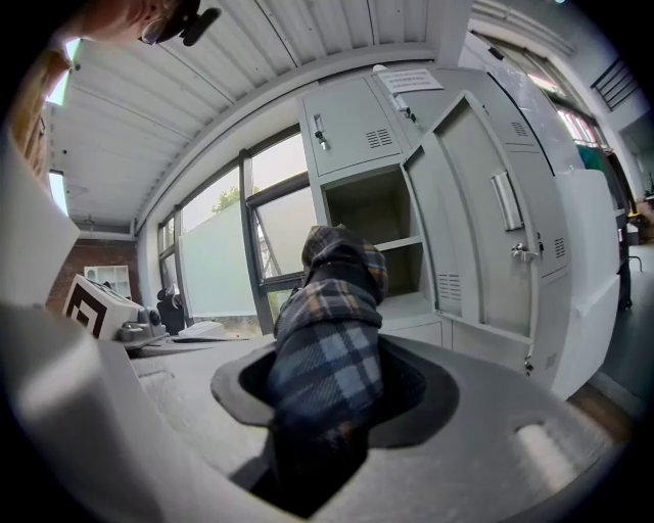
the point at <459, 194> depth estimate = 0.229 m
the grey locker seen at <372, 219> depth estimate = 0.794 m
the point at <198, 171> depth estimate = 1.495 m
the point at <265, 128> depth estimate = 1.255 m
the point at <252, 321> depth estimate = 1.526 m
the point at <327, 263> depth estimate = 0.107 m
